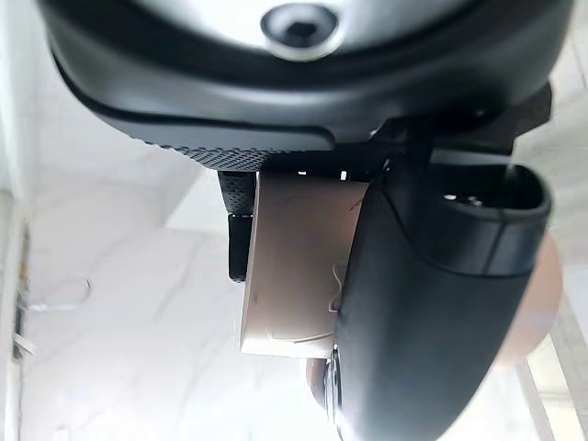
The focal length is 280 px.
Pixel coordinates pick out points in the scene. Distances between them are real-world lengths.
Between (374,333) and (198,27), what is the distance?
0.067m

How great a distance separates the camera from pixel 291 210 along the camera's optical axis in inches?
3.73

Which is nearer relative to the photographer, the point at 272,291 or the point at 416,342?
the point at 416,342

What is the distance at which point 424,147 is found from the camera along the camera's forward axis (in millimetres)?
52

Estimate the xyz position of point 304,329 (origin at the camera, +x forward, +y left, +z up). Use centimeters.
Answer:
(9.0, 0.0, -3.1)

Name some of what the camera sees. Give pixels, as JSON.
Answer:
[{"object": "mug", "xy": [294, 265]}]

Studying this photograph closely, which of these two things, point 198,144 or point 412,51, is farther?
point 198,144

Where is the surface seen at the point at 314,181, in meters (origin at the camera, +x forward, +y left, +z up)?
(0.098, -0.003, 0.018)

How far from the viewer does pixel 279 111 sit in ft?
0.165

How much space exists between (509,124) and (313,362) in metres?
0.092

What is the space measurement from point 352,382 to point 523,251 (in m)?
0.050

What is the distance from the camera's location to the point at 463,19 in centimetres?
4.1

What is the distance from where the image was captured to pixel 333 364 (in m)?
0.085

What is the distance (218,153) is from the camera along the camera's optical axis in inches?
3.04

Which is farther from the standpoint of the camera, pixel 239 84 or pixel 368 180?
pixel 368 180

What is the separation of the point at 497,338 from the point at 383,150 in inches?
1.77

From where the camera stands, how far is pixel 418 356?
60 millimetres

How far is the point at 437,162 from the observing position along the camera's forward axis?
0.169 feet
